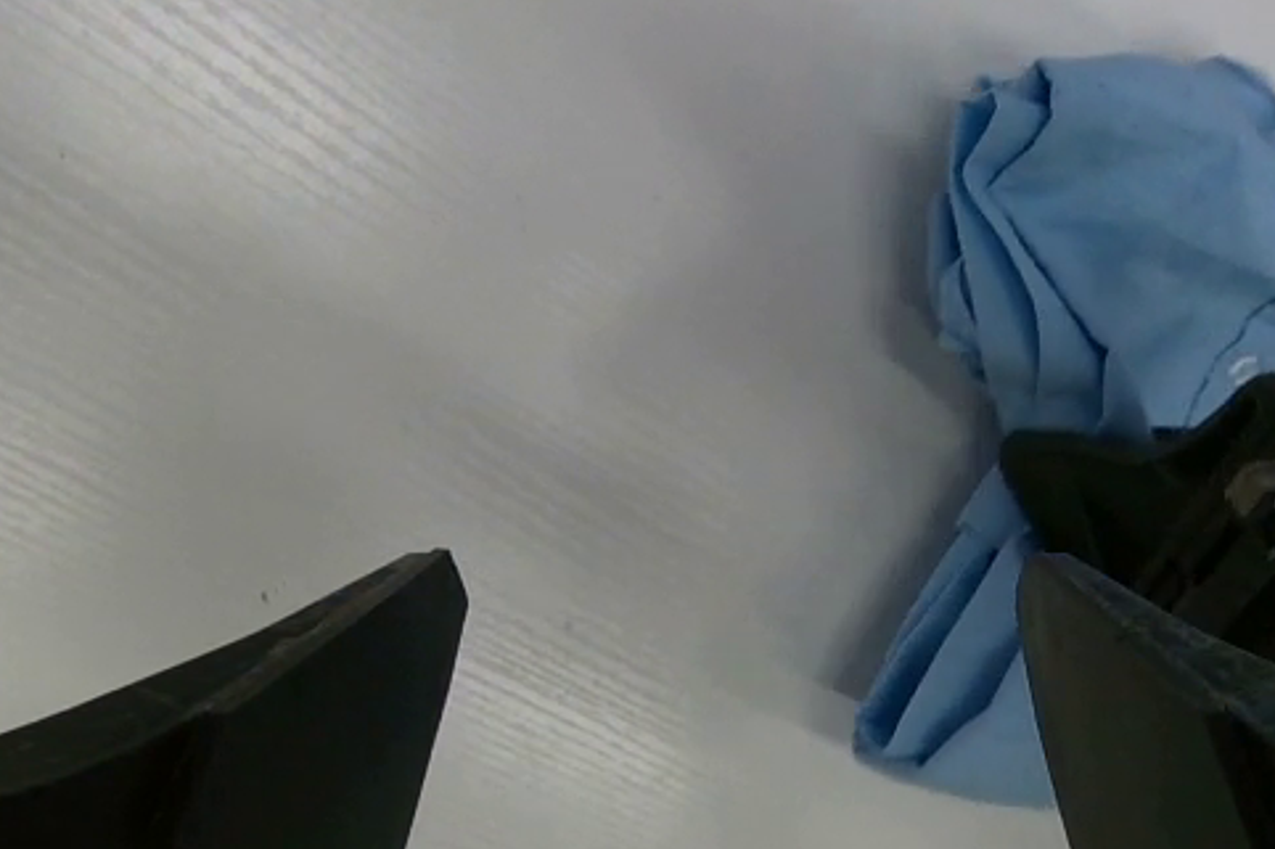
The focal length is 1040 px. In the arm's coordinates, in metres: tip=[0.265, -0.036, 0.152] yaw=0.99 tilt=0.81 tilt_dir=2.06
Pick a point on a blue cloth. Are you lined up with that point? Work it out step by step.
Blue cloth: at (1144, 247)
Where the gripper would land if lowered straight down: (501, 417)
Offset right in the image ≈ 0.189 m
Offset up in the image ≈ 0.043 m
Image right, in the arm's axes = (cos(yaw), sin(yaw)) = (cos(0.99), sin(0.99)) = (0.549, 0.836)
Image up, in the arm's axes = (-sin(yaw), cos(yaw)) = (-0.836, 0.549)
Move = offset right × image right + offset up × image up = 0.189 × (0.549, 0.836) + 0.043 × (-0.836, 0.549) = (0.068, 0.182) m
Target = tip + move = (0.265, -0.036) + (0.068, 0.182) = (0.333, 0.146) m
Distance to move = √(0.068² + 0.182²) = 0.194 m
Lined up (within 0.02 m)? 0.194 ≥ 0.02, so no
